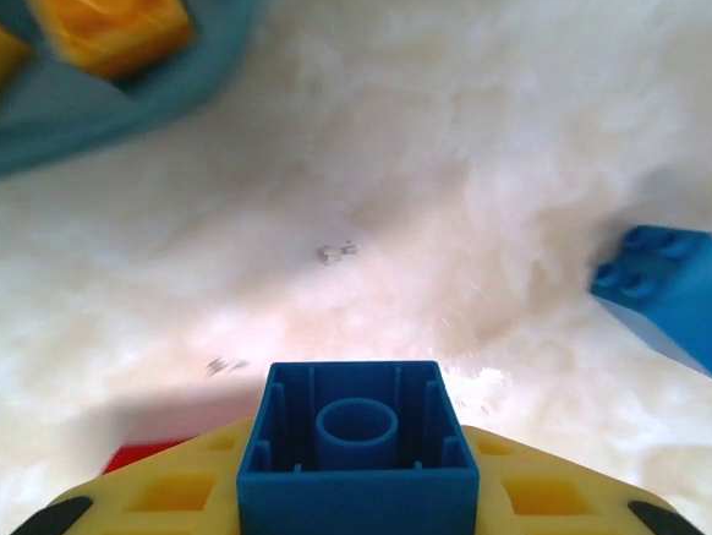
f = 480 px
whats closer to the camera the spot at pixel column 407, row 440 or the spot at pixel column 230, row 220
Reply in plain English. Of the spot at pixel column 230, row 220 and the spot at pixel column 407, row 440, the one nearer the lens is the spot at pixel column 407, row 440.
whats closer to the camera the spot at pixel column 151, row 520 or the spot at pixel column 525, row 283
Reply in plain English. Of the spot at pixel column 525, row 283 and the spot at pixel column 151, row 520, the one nearer the lens is the spot at pixel column 151, row 520.
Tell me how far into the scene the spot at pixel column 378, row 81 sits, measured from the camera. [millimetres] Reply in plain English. The spot at pixel column 378, row 81 appears at a camera distance of 155mm.
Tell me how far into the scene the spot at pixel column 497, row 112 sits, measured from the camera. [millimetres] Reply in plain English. In camera coordinates, the spot at pixel column 497, row 112 has a depth of 160mm.
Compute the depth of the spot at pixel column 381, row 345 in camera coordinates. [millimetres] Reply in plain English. Relative to the camera, the spot at pixel column 381, row 345 sits at a depth of 170mm.
